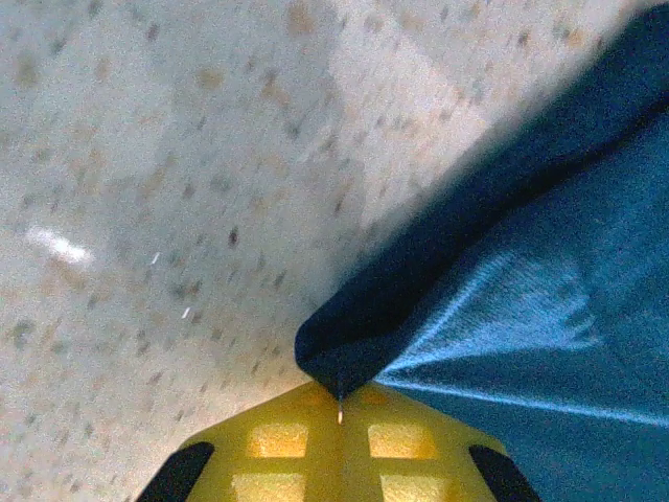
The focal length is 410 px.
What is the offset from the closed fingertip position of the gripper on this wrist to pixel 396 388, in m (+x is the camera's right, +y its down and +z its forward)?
(0.013, -0.002, 0.001)

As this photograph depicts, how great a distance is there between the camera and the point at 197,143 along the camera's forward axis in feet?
0.23

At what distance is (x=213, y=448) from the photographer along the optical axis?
6.2cm

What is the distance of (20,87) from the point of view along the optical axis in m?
0.06

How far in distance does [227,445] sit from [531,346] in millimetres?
76

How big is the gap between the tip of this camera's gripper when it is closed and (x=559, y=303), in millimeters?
55

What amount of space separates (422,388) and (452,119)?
6.1 cm

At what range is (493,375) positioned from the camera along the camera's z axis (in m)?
0.10

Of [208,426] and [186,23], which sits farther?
[208,426]

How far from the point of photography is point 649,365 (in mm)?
110

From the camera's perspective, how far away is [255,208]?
0.08 meters

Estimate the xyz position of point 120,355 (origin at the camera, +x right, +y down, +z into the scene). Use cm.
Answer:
(-4.4, 2.2, 8.4)

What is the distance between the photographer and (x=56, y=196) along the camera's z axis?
0.07 metres

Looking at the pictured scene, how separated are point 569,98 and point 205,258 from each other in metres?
0.08

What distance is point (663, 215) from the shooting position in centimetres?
9.1

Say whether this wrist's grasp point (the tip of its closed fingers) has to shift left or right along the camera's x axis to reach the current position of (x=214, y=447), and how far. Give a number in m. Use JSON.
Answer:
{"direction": "left", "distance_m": 0.020}

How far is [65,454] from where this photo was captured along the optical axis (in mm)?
91

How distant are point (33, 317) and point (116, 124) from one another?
0.04m

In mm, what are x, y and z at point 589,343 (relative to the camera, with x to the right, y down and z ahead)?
(65, 24, 104)

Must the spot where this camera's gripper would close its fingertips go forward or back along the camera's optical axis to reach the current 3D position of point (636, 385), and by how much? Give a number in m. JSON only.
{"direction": "forward", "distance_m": 0.019}

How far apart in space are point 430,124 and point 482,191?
19 mm

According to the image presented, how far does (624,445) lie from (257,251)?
5.00 inches

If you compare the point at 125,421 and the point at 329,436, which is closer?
the point at 329,436

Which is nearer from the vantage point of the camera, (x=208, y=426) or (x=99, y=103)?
(x=99, y=103)

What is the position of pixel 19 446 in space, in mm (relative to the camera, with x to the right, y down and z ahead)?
(-69, 43, 88)
